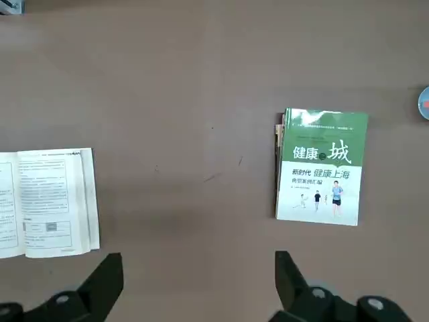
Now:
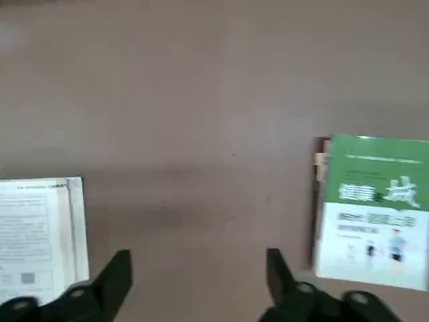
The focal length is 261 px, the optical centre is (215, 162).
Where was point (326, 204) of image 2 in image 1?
[282, 162]
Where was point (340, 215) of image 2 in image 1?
[294, 170]
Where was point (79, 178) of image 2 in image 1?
[89, 148]
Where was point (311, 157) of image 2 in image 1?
[273, 128]
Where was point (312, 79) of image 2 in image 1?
[272, 67]
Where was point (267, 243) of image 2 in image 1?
[240, 197]
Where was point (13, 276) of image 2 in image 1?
[39, 225]
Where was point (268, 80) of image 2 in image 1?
[238, 68]
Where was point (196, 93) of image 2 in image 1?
[182, 79]
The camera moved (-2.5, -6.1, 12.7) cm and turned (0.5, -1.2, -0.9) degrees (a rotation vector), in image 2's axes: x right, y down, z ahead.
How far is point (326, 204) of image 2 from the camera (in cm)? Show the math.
Same point in image 1: (282, 162)
Lens distortion: small
Corrected for the turn = (282, 162) rotated by (-0.5, 1.2, 0.9) degrees = (288, 165)
Parallax in y = 165 - 204 = -39 px
Pixels from centre = 165 - 162 = 3 px
Depth = (focal length * move down - pixels from centre * move ahead) / parallax = (261 * (-6.1) - 3 * 12.7) / (-39) = (-1592.1 - 38.1) / (-39) = -1630.2 / (-39) = 41.8 cm
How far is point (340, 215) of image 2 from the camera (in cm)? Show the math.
Same point in image 1: (294, 170)
Lens distortion: small
Corrected for the turn = (294, 170) rotated by (-0.5, 1.2, 0.9) degrees = (300, 174)
Parallax in y = 174 - 215 = -41 px
Pixels from centre = 174 - 162 = 12 px
Depth = (focal length * move down - pixels from centre * move ahead) / parallax = (261 * (-6.1) - 12 * 12.7) / (-41) = (-1592.1 - 152.4) / (-41) = -1744.5 / (-41) = 42.5 cm
